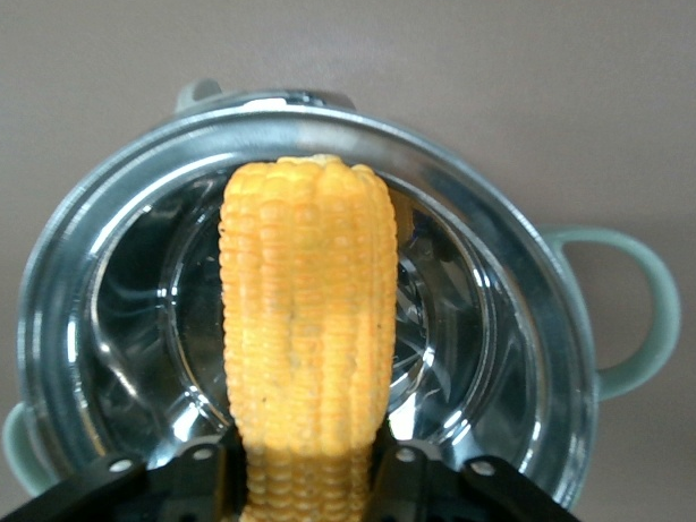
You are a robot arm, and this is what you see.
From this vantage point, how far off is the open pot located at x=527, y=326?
about 16.8 cm
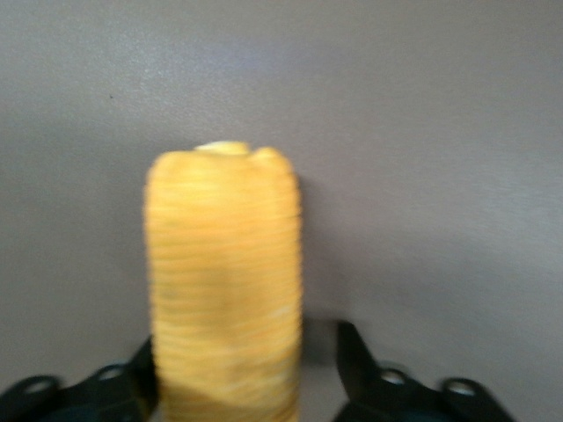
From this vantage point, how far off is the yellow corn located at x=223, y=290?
about 10.5 cm
